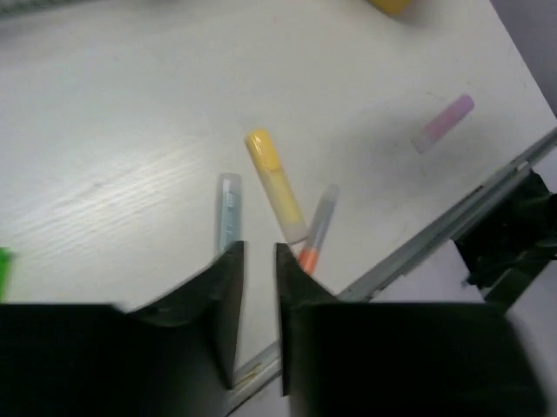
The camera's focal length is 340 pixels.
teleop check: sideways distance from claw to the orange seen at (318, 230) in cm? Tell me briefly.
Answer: For the orange seen at (318, 230): 5.0 cm right.
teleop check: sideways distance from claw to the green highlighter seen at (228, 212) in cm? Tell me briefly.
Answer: For the green highlighter seen at (228, 212): 3.5 cm left.
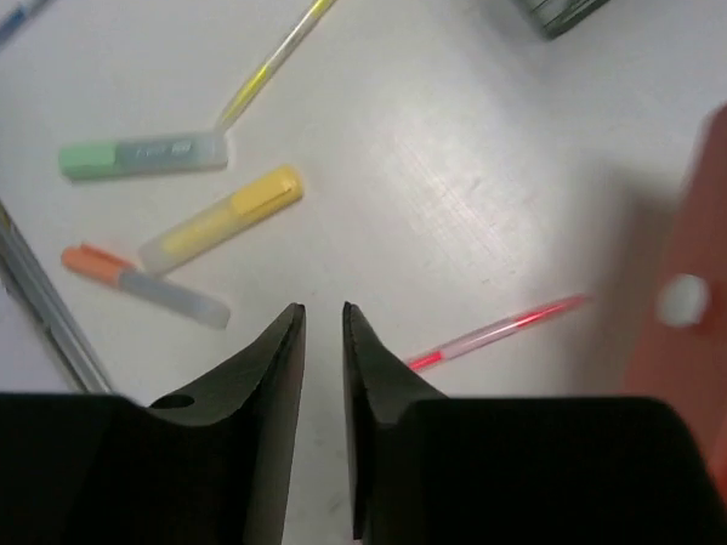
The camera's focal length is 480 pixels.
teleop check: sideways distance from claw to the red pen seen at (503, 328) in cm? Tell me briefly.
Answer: For the red pen seen at (503, 328): 10.6 cm right.
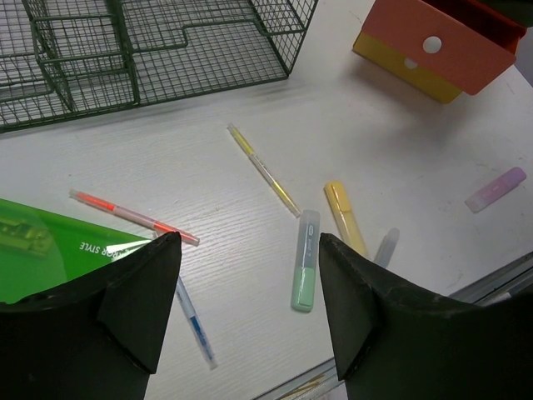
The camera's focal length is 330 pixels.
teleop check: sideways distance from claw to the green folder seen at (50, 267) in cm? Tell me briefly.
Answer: For the green folder seen at (50, 267): 20.4 cm left.
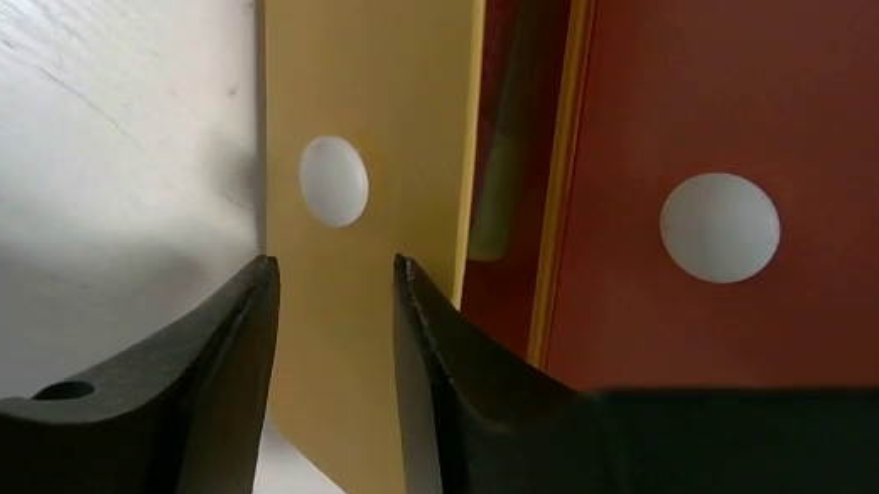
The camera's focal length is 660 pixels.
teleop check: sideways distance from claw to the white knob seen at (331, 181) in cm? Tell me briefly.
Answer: For the white knob seen at (331, 181): 0.1 cm left.
